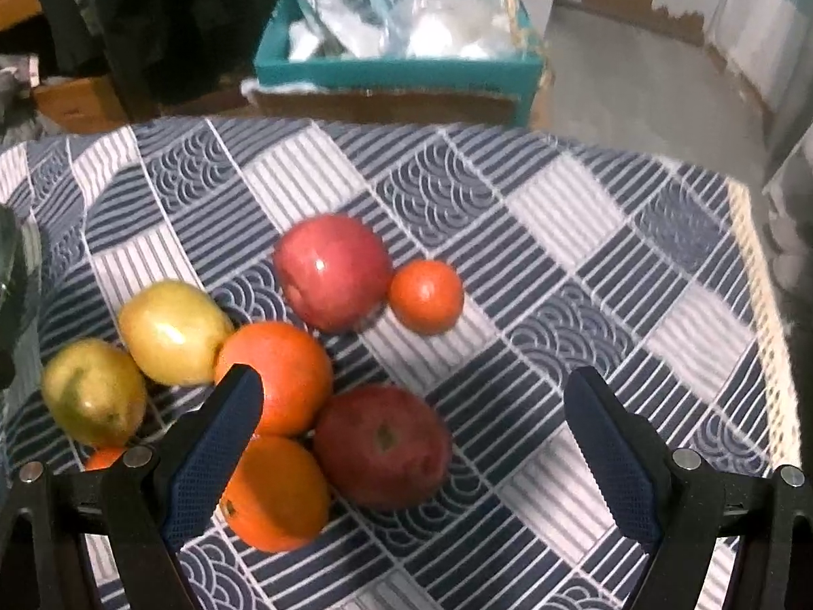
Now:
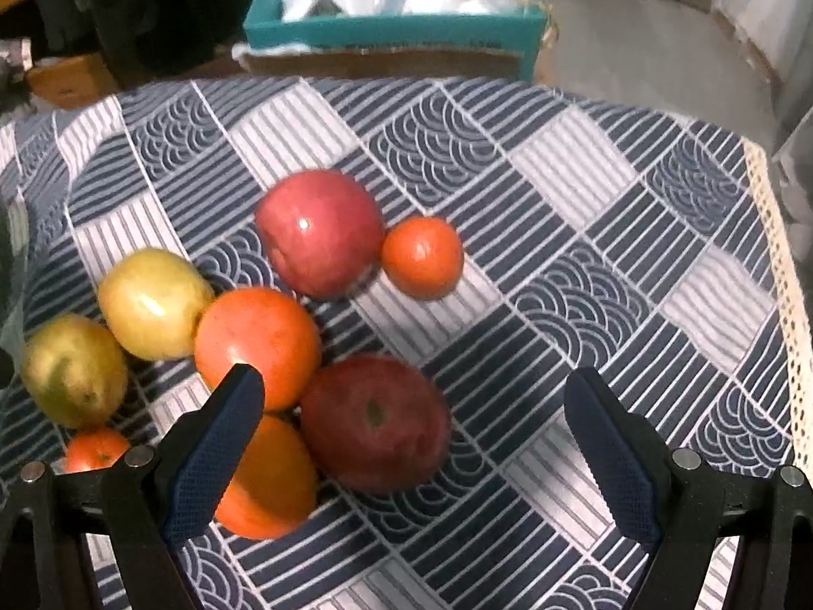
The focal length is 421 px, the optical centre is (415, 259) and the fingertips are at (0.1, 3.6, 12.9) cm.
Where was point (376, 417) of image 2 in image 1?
[386, 440]
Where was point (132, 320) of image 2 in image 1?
[154, 347]
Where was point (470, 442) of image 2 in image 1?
[468, 464]
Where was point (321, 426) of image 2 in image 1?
[333, 448]
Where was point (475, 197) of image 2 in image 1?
[474, 240]
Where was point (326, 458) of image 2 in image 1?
[337, 477]
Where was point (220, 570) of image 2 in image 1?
[234, 582]
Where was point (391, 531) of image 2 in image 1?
[395, 545]
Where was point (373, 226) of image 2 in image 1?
[382, 267]
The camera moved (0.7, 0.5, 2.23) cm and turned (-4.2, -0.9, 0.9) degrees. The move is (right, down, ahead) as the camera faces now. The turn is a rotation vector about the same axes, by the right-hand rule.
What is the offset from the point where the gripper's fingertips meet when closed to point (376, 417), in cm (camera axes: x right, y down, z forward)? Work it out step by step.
Match in image 1: (386, 440)
Lens distortion: small
Without the rotation = (386, 440) rotated by (4.2, 0.9, -0.9) degrees = (396, 405)
Parallax in x = 396 - 376 = 20 px
Pixels from centre = 396 - 415 = -19 px
Depth = (focal length · move right - pixels from centre · move ahead) / parallax = (421 · 0.7 - (-19) · 2.23) / 20 = (294.7 - (-42.37)) / 20 = 337.07 / 20 = 16.9 cm
Right of the camera ≈ -1.6 cm
Down from the camera ≈ 6.7 cm
From the fingertips = (right, down, depth) - fingertips = (-1.6, 6.7, 16.9) - (0.1, 3.6, 12.9) = (-1.7, 3.1, 4.0) cm
Would closing now pinch that exact spot? no
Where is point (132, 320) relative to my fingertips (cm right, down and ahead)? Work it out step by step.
Match in image 1: (154, 347)
Lens distortion: too large to triangulate
Depth by eye ≈ 18.6 cm
Right of the camera ≈ -15.1 cm
Down from the camera ≈ 3.2 cm
From the fingertips = (right, down, depth) - fingertips = (-15.1, 3.2, 18.6) - (0.1, 3.6, 12.9) = (-15.2, -0.4, 5.7) cm
Would closing now pinch that exact spot? no
